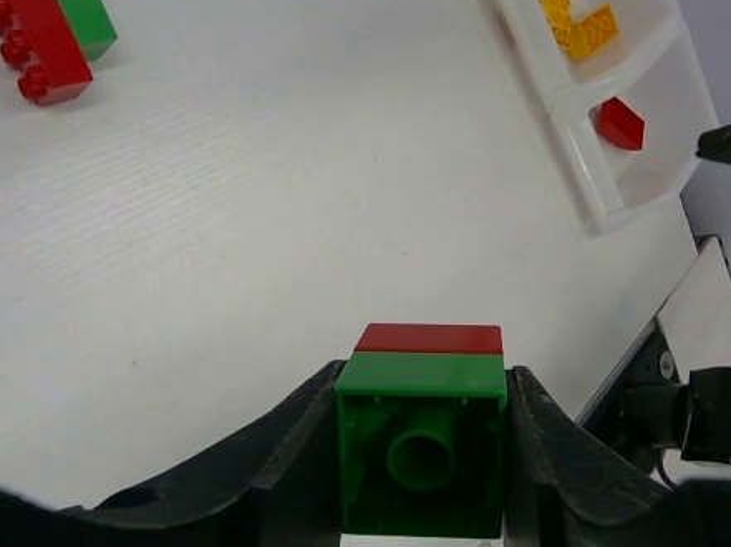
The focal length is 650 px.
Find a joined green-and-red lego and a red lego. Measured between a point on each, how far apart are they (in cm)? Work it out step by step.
Joined green-and-red lego: pixel (420, 445), depth ~ 12.5 cm
Red lego: pixel (620, 121), depth ~ 60.4 cm
Offset in the image plane ~ 26.1 cm
Depth offset = 60.4 - 12.5 = 47.9 cm
Distance = sqrt(offset in the image plane**2 + depth offset**2) = sqrt(26.1**2 + 47.9**2) = 54.5 cm
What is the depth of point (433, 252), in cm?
47.3
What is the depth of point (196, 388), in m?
0.348
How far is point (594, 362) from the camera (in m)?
0.607
